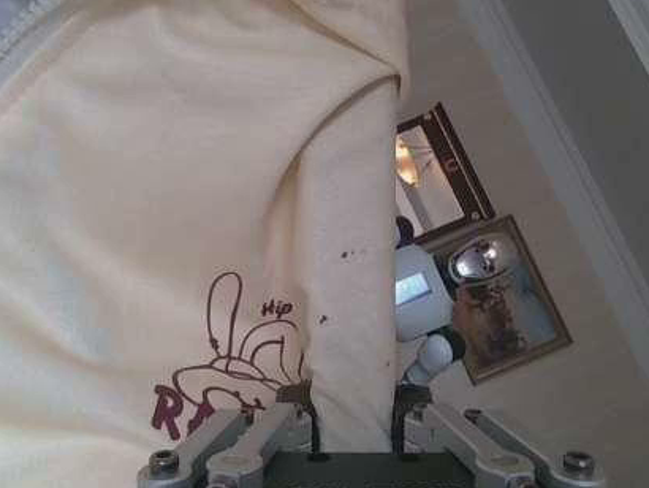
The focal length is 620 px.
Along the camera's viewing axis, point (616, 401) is 3.4m out.
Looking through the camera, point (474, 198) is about 3.6m away.
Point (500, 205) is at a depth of 3.7m.
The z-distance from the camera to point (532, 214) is 3.6m.
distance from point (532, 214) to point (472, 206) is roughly 0.4m
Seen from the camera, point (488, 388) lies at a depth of 3.5m.
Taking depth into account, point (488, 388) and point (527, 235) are 0.9m apart.
